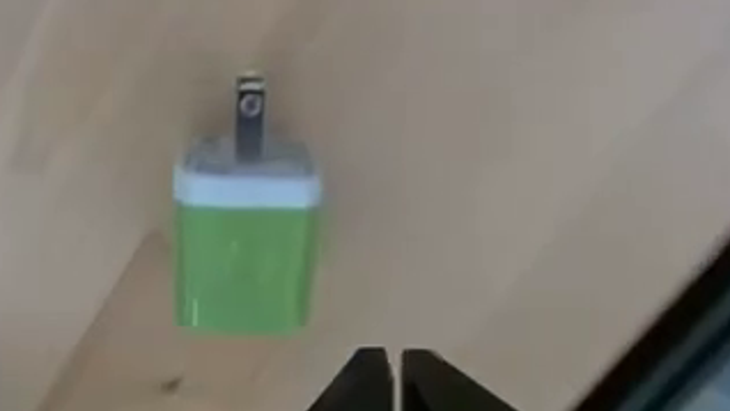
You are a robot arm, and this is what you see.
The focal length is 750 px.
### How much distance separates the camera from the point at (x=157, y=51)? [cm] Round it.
16 centimeters.

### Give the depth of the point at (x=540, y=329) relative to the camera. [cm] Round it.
21 centimeters.

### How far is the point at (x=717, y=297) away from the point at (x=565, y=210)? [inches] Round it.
2 inches.

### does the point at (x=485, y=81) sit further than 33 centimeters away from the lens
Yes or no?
No.

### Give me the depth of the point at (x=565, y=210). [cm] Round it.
20 centimeters.

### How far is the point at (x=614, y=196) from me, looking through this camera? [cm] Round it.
20 centimeters.

